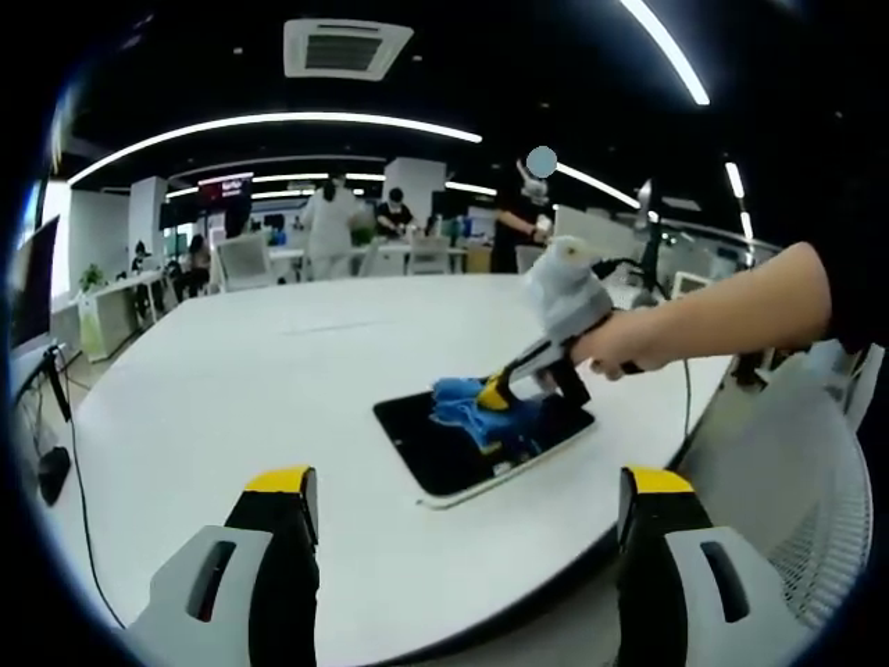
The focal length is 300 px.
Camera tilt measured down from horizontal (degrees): 19
